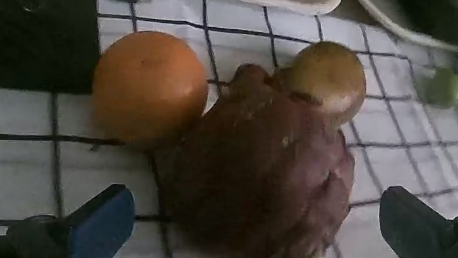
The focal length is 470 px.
Starting from the centre of the picture, which direction leads toward the big orange @ column 151, row 88, right or left?
left
To make the big orange @ column 151, row 88 bump the large dark red fruit @ column 261, row 170 by a sideways shove, should the shove go rightward or leftward, as the camera sees it?
rightward
